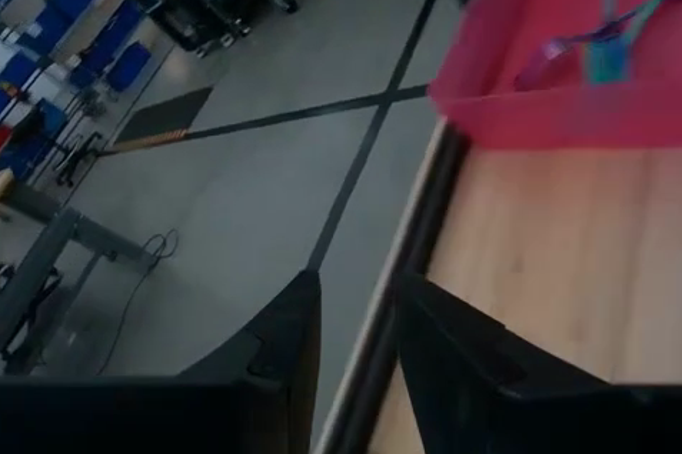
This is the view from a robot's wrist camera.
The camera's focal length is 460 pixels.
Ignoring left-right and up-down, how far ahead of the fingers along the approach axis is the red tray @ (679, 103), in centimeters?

15.9 cm

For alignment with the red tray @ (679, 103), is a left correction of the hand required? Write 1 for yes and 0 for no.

0

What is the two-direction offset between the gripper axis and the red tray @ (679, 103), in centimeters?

18.3 cm to the right; 2.7 cm up

